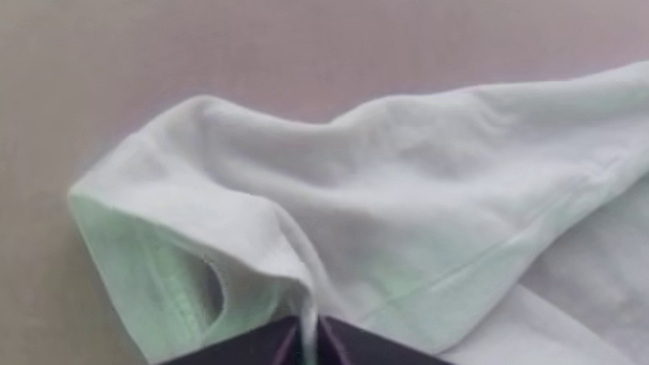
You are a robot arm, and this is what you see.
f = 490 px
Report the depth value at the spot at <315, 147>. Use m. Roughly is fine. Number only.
0.14
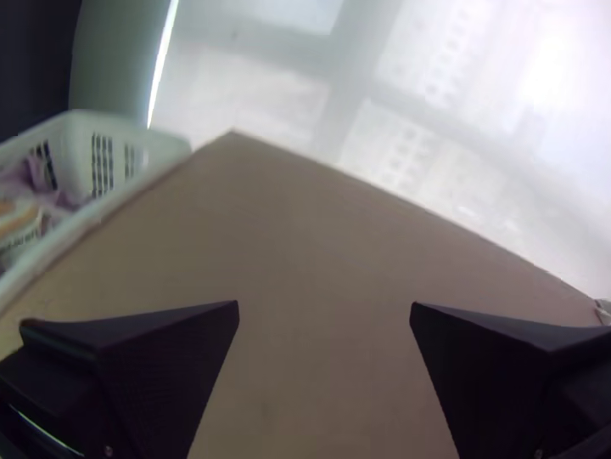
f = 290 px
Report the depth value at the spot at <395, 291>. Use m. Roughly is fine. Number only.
0.34
